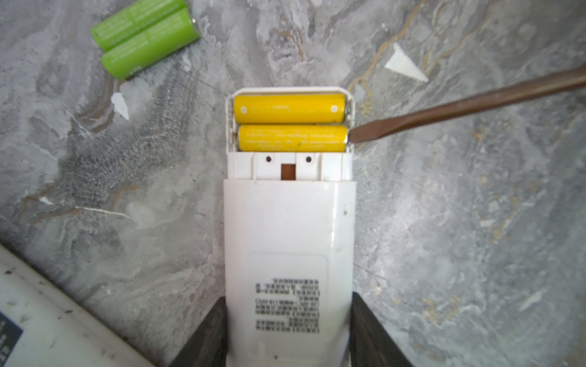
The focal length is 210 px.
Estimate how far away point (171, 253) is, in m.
0.103
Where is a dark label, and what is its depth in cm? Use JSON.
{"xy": [287, 298], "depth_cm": 8.1}
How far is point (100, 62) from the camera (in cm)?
9.9
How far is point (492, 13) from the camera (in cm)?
8.4
